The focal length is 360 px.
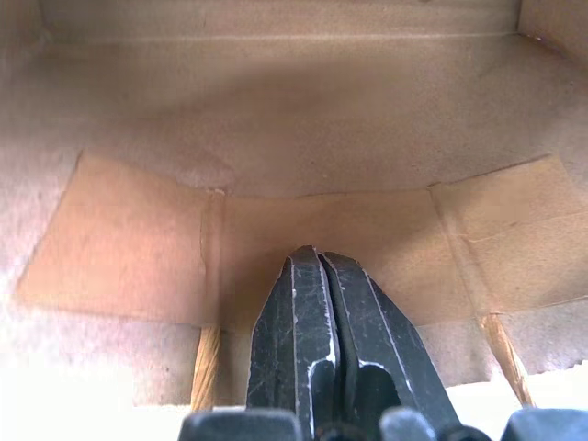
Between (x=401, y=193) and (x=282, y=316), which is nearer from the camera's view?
(x=282, y=316)

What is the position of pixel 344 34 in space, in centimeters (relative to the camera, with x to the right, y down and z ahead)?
(2.5, -8.4, 16.2)

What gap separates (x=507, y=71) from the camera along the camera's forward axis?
0.509 feet

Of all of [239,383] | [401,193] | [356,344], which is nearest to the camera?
[356,344]

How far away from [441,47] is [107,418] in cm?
18.4

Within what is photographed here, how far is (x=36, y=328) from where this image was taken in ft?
0.280

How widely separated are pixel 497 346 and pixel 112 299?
9.9 cm

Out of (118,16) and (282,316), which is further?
(118,16)

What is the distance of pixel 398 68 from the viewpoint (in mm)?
155

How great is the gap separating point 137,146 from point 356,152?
0.076m

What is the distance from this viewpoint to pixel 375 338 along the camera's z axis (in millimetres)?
63

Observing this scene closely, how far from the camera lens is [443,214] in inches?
4.54

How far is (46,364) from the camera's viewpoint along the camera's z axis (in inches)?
3.25

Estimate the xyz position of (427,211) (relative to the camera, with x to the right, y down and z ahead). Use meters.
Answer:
(0.045, -0.003, 0.116)

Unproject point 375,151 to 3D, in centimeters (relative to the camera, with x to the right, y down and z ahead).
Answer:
(3.1, -2.6, 13.1)

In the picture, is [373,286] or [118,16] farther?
[118,16]

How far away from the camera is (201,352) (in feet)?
0.289

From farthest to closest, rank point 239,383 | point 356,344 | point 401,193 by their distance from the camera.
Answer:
point 401,193
point 239,383
point 356,344

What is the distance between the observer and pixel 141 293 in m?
0.093

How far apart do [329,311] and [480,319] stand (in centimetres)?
5.3

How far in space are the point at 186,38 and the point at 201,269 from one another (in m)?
0.109

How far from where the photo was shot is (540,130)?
5.31 inches

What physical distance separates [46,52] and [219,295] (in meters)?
0.127
